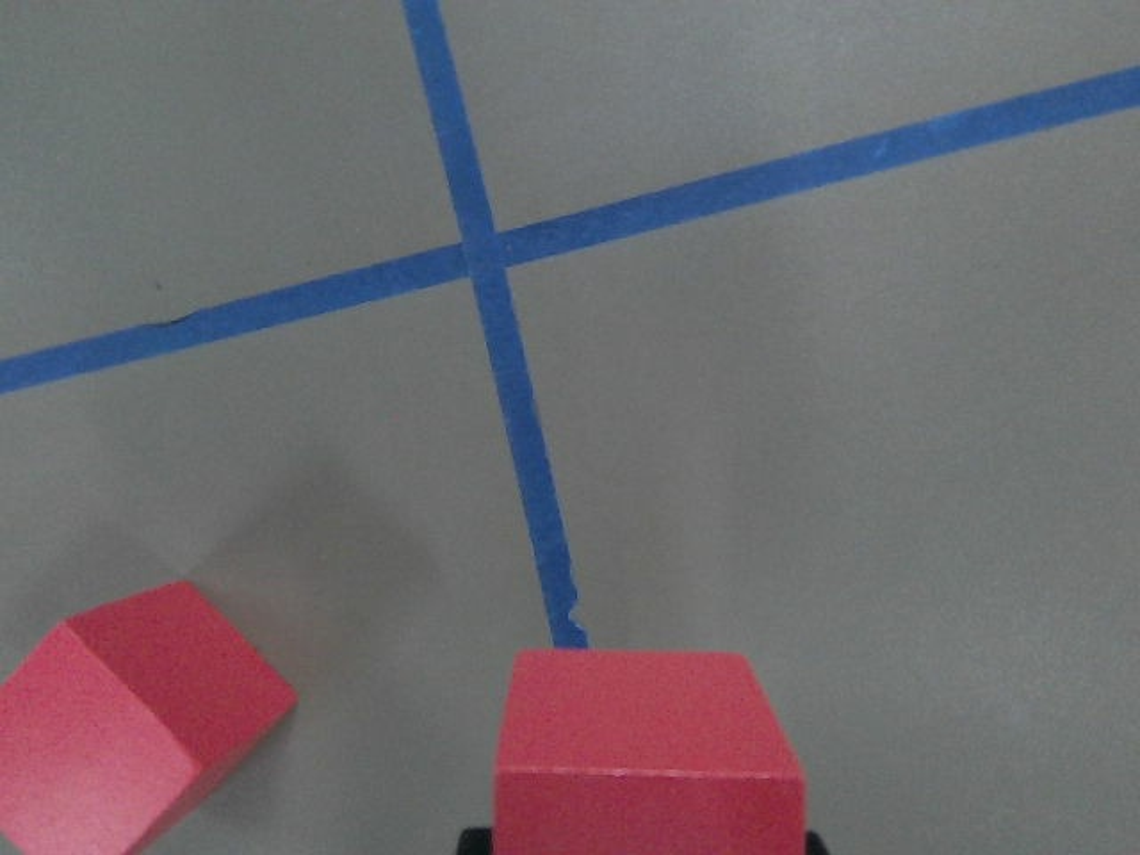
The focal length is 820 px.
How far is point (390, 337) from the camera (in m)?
0.229
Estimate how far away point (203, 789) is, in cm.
20.6
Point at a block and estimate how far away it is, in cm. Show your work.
Location: (631, 752)
Edges: (497, 752), (793, 752)
Size in pixels = 793 - 497 = 296 px
Real size ~ 4.7 cm
Depth = focal length * real size / size in pixels = 820 * 4.7 / 296 = 13.0 cm
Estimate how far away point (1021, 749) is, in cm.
21.3
